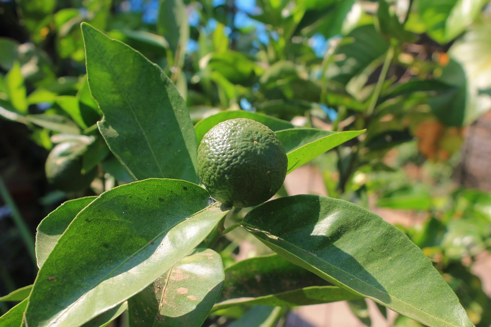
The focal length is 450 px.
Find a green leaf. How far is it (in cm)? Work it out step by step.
Location: (139, 111)
Edges: (84, 23), (181, 179)
Apparent span = √((181 - 84)² + (179 - 23)²) = 184 px
Real span ≈ 8.4 cm
Depth = focal length × real span / apparent span = 450 × 8.4 / 184 = 20.5 cm
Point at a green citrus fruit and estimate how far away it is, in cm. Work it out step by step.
Location: (241, 162)
Edges: (204, 136), (278, 188)
Apparent span = √((278 - 204)² + (188 - 136)²) = 90 px
Real span ≈ 3.7 cm
Depth = focal length × real span / apparent span = 450 × 3.7 / 90 = 18.5 cm
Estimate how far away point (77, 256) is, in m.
0.16
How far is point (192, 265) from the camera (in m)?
0.20
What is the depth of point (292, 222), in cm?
19.2
